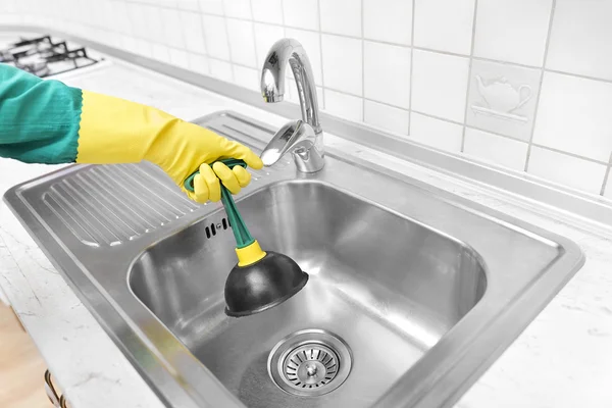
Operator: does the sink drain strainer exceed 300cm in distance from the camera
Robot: No
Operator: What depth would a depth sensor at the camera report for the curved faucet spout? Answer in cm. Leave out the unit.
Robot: 115.3
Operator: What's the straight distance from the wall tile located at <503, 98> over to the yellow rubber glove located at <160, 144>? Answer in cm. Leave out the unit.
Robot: 46.3
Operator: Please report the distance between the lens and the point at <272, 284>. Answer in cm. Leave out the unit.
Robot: 98.5
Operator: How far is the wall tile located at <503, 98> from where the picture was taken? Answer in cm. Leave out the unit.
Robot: 105.5
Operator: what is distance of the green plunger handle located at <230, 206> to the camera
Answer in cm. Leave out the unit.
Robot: 100.6
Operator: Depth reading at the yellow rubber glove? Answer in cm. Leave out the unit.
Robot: 102.1
